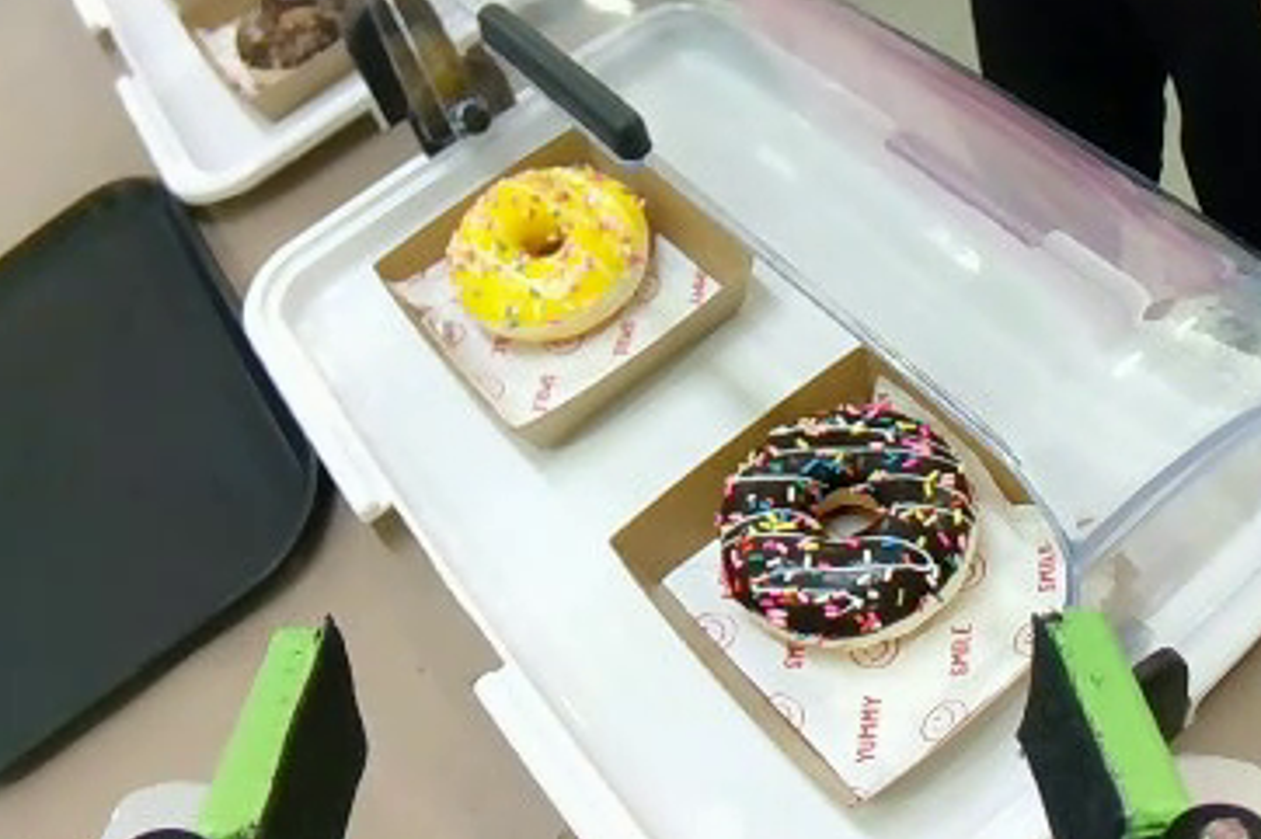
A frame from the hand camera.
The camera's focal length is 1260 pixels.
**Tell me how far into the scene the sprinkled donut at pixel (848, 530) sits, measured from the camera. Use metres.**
Estimated at 0.437 m.

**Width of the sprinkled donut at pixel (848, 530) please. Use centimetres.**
Just about 9.7 cm.

